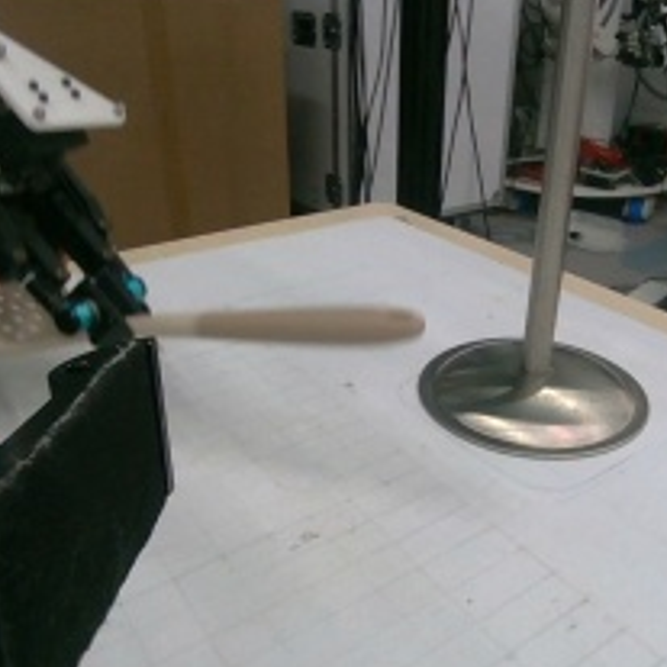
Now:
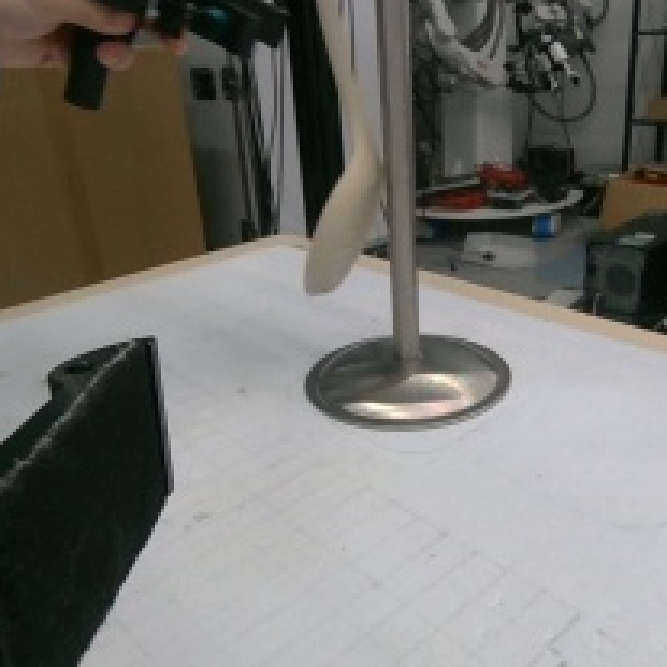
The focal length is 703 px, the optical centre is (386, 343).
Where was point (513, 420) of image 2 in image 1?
[655, 462]
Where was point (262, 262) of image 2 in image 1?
[365, 233]
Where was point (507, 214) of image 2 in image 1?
[599, 193]
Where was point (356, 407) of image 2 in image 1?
[472, 420]
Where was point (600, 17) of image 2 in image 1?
out of view
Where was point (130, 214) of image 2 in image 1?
[219, 157]
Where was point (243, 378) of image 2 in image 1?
[350, 370]
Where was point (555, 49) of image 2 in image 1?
out of view
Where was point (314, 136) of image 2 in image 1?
[417, 97]
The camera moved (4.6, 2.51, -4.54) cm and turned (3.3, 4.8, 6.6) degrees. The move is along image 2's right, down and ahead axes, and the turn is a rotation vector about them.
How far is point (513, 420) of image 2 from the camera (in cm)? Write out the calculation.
In image 1: (655, 462)
Lens distortion: small
Corrected for the turn = (655, 462) rotated by (-3.3, -4.8, -6.6) degrees = (606, 472)
Parallax in x = 606 - 513 = 93 px
Pixels from centre = 606 - 386 = 220 px
Depth = (focal length * move right - pixels from centre * move ahead) / parallax = (703 * 4.6 - 220 * (-4.54)) / 93 = (3233.8 - (-998.8)) / 93 = 4232.6 / 93 = 45.5 cm
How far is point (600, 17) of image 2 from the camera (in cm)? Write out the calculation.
In image 1: out of view, so can't triangulate
Estimated depth ~ 330.0 cm
